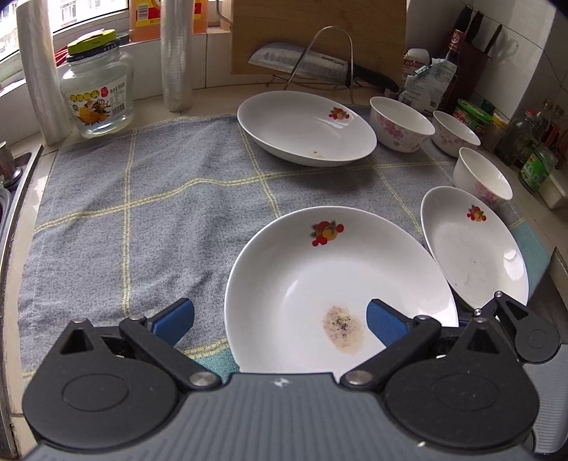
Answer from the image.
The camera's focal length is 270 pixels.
Camera-to-grey checked towel @ (x=142, y=213) range? Roughly is fine.
=> roughly 22 cm
Point (x=97, y=337) or point (x=399, y=68), which one's closer?
=> point (x=97, y=337)
Estimate the real-world distance between point (x=399, y=68) and the grey checked towel @ (x=142, y=213). Roughly is fine.
=> roughly 53 cm
How much further away from here is point (x=242, y=184) than point (x=136, y=292)? Roughly is fine.
=> roughly 9 cm
For point (x=112, y=274) and point (x=425, y=62), whose distance to the camera is larger?
=> point (x=425, y=62)
